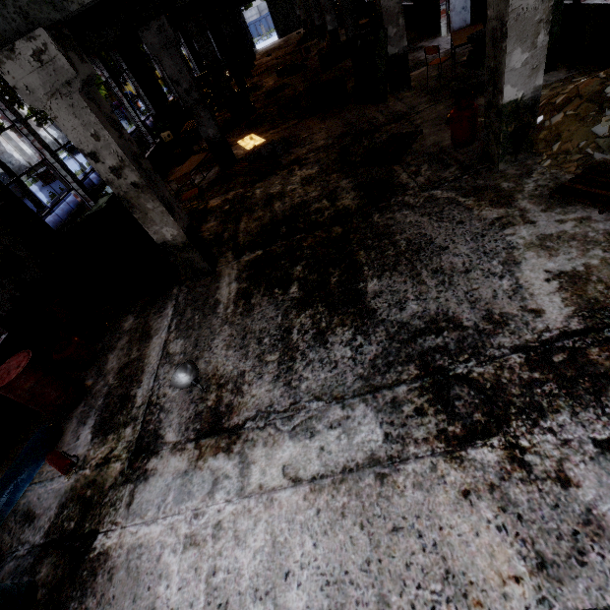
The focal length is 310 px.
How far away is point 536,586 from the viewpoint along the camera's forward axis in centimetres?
213

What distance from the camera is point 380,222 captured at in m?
5.51

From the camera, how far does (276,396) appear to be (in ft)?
12.7

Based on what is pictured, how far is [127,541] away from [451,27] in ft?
57.6

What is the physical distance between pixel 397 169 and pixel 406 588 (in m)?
6.58

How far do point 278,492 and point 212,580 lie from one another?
0.88 m

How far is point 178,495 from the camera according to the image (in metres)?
3.49

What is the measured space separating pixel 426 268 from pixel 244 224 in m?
4.50

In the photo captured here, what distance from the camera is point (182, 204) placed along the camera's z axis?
9.72m

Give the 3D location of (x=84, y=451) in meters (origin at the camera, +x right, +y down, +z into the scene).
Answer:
(-3.06, 2.02, 4.43)

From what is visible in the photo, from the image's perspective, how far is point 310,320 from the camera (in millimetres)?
4545

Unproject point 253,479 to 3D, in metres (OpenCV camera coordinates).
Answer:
(-0.54, 1.82, 3.31)

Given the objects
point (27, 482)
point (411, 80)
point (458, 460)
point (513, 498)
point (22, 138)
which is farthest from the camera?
point (411, 80)

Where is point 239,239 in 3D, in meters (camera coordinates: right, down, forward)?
(-1.44, -1.45, 6.95)

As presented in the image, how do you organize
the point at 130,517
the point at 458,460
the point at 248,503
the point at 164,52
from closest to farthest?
the point at 458,460 → the point at 248,503 → the point at 130,517 → the point at 164,52

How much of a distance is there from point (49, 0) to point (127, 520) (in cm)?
588

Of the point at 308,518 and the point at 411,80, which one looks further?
the point at 411,80

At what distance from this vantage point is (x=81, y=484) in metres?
4.06

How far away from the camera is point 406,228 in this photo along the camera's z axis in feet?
16.9

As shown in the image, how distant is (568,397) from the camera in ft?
9.11

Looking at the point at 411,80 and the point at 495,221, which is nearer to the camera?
the point at 495,221

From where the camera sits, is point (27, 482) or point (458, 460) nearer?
point (458, 460)

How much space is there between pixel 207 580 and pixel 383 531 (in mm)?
1652
